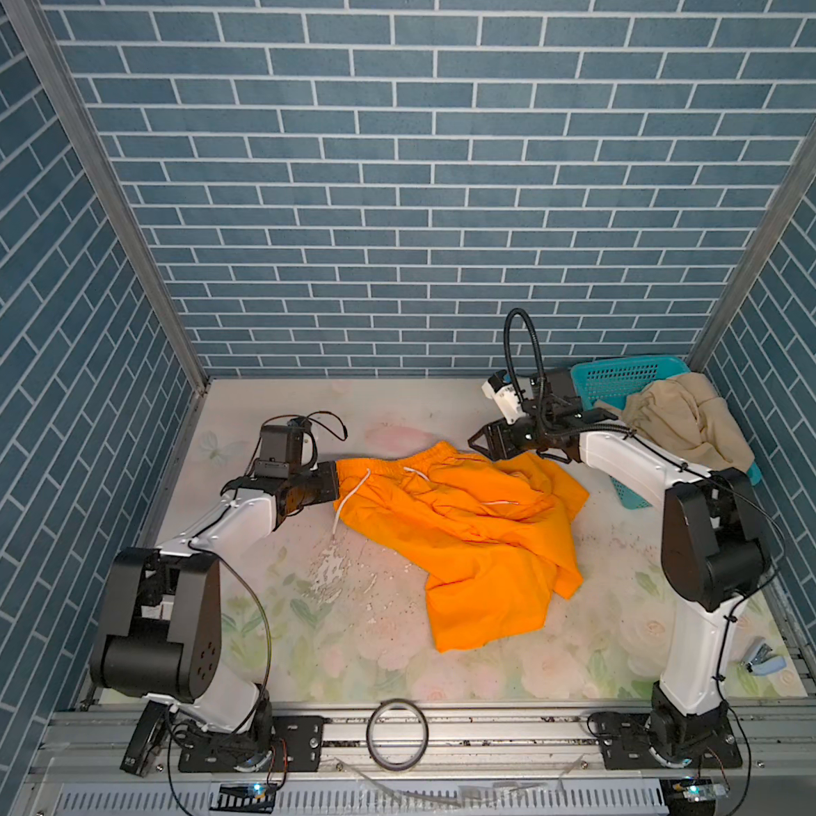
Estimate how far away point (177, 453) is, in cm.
116.9
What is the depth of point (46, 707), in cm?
77.0
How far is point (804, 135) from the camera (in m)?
0.86
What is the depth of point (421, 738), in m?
0.75
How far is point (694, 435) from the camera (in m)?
1.04
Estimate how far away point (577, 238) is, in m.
1.00
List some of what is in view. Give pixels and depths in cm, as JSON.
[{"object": "aluminium front rail", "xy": [458, 773], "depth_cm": 73.4}, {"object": "small blue white clip", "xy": [763, 661], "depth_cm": 80.9}, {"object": "coiled black cable", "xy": [416, 758], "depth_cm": 73.3}]
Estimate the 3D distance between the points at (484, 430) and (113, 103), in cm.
80.6
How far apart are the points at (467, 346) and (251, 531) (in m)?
0.73
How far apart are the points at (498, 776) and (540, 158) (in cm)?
97.8
